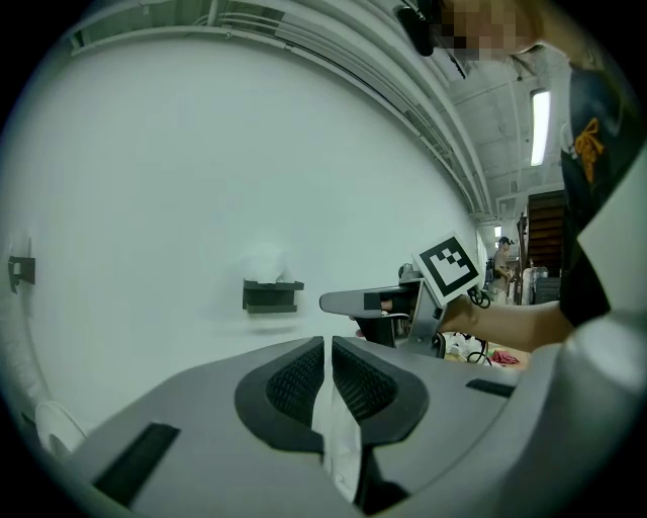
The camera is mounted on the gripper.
Hey, which is nearer the camera, point (439, 201) or point (371, 191)? Answer: point (371, 191)
What's the distance to point (318, 287) from the camera position, in centimetres? A rough figure will do. Answer: 58 cm
Can you measure point (371, 191) to point (439, 201), in centimetres? A rough figure will do. Answer: 116 cm
